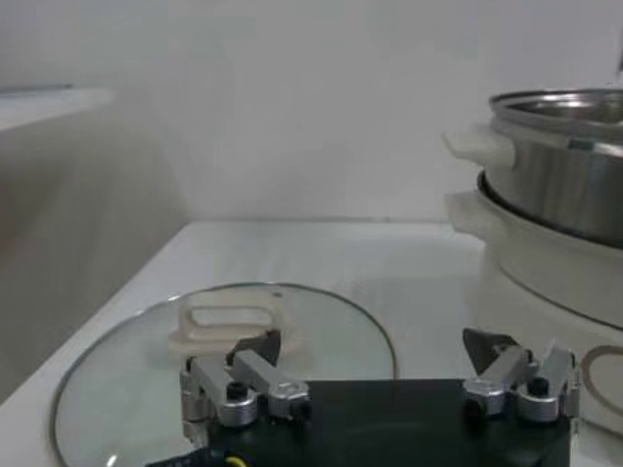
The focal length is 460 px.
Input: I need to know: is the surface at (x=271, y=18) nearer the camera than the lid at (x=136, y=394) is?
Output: No
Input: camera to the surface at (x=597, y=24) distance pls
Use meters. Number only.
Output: 0.581
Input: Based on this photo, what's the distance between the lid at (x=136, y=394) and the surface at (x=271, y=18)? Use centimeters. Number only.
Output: 50.4
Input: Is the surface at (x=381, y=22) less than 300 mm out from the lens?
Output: No
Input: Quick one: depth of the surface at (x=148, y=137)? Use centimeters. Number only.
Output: 71.9
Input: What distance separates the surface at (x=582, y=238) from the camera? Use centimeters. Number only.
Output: 27.5
